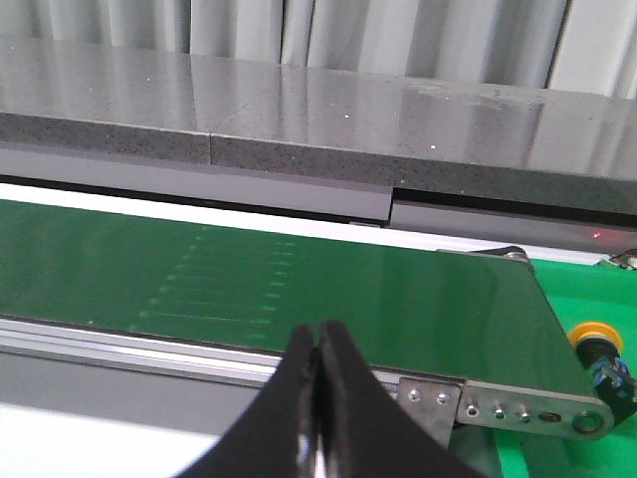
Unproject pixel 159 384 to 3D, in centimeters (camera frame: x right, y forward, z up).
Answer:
(-10.5, 33.2, -10.6)

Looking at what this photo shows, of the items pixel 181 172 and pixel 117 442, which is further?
pixel 181 172

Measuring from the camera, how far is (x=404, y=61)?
3.551 ft

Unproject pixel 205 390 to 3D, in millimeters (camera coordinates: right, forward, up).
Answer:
(-76, 340, -113)

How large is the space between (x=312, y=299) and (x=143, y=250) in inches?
5.47

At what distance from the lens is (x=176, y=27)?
1.130m

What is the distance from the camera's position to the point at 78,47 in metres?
1.068

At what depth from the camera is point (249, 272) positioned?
359 millimetres

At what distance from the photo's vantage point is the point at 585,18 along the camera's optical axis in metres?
1.021

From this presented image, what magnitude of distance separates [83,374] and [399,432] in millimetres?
301

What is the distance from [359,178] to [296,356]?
492 mm

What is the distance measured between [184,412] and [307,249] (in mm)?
149

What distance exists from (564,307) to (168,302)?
368 millimetres

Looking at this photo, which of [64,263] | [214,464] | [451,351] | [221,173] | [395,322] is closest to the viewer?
[214,464]

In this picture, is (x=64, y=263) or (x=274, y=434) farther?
(x=64, y=263)

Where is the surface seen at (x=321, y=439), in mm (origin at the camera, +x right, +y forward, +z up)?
(1, 96, -41)

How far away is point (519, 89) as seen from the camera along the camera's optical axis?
104.7 cm

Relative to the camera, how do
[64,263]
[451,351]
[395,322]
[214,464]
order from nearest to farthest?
[214,464]
[451,351]
[395,322]
[64,263]

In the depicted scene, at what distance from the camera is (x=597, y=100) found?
996 mm

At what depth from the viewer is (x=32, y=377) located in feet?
1.038

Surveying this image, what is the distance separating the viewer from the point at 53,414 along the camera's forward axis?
1.056ft

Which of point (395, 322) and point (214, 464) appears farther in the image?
point (395, 322)

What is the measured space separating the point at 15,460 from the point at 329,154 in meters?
0.405
